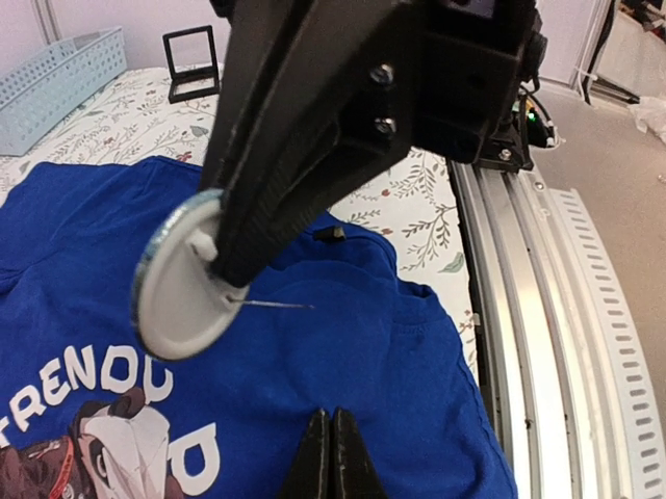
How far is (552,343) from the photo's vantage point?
0.20 meters

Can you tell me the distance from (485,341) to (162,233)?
0.20 m

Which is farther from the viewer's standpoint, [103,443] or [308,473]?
[103,443]

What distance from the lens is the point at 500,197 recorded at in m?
0.29

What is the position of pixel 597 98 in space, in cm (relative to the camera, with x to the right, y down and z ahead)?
(49.3, -27.0, 48.7)

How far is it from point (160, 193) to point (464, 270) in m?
0.25

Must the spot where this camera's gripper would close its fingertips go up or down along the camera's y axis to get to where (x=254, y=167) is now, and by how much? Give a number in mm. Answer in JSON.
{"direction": "up", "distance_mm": 68}

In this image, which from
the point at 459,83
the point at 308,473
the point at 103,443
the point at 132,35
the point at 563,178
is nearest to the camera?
the point at 308,473

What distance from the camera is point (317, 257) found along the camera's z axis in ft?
0.73

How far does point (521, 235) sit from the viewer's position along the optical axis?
0.853ft

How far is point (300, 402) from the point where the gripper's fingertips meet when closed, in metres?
0.07

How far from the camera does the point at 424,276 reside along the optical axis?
0.770 feet

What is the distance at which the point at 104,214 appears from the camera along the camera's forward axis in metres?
0.26

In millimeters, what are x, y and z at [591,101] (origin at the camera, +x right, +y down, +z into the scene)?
(457, -251, 469)

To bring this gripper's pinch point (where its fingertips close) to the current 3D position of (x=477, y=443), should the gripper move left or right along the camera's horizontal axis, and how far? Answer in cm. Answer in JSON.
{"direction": "right", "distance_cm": 7.1}

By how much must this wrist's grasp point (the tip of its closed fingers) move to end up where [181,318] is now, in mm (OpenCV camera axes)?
(-34, -35, -20)

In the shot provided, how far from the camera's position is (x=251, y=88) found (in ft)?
0.24

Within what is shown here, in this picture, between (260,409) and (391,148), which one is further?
(260,409)

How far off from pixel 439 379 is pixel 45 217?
13.92 inches

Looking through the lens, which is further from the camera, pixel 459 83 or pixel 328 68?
pixel 459 83

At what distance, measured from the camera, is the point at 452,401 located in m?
0.16

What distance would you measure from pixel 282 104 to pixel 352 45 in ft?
0.06

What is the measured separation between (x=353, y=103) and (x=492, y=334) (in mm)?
180

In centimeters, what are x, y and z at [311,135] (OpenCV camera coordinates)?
(-0.4, -2.4, 7.5)

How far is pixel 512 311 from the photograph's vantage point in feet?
0.71

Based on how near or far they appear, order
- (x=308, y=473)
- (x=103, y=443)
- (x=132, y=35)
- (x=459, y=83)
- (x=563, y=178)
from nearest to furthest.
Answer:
(x=308, y=473) → (x=459, y=83) → (x=103, y=443) → (x=563, y=178) → (x=132, y=35)

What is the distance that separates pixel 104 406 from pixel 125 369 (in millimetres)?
27
